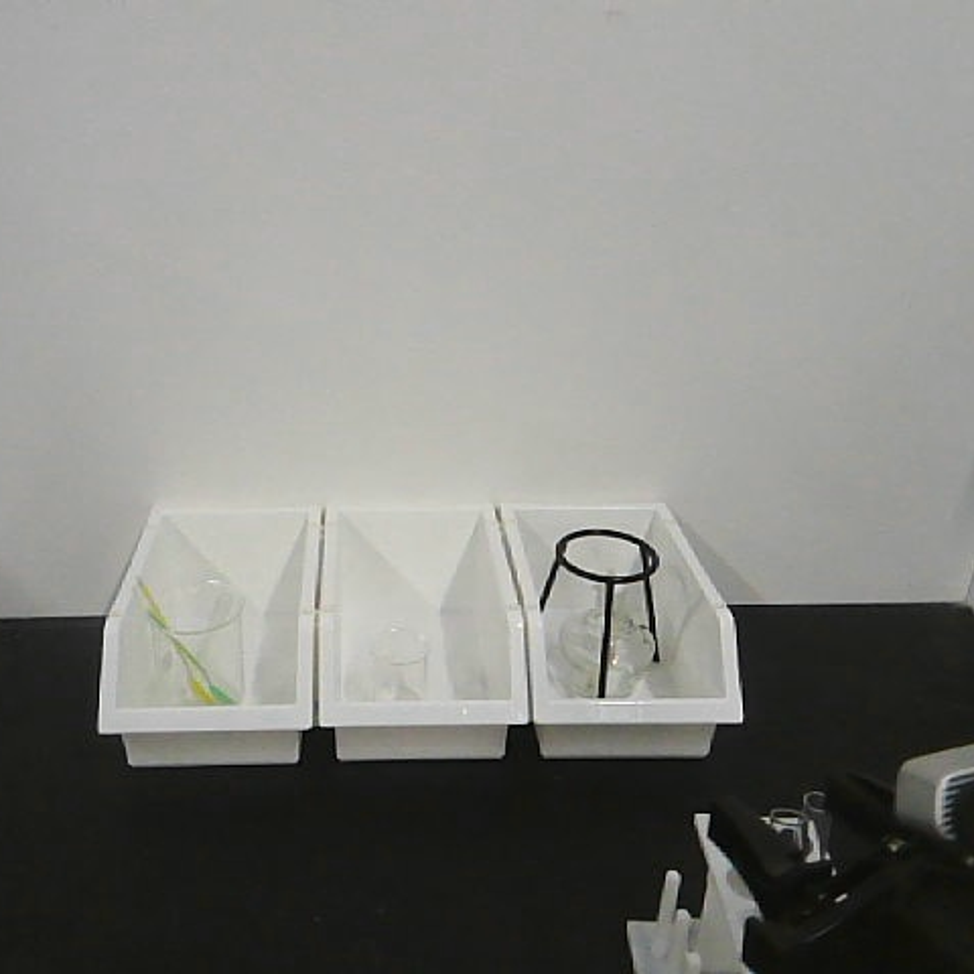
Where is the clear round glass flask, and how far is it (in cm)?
(575, 666), 84.0 cm
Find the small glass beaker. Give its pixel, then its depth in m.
(402, 650), 0.882 m
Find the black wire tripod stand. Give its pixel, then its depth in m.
(640, 577), 0.935 m
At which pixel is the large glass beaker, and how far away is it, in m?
(191, 625), 0.921 m
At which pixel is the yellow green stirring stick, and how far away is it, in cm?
(197, 678), 83.6 cm
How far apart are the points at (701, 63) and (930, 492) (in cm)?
44.9
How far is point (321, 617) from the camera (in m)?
0.76
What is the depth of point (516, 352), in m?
0.86
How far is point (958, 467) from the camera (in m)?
0.92
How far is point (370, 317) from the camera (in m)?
0.84
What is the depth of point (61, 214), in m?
0.81
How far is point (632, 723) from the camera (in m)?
0.74
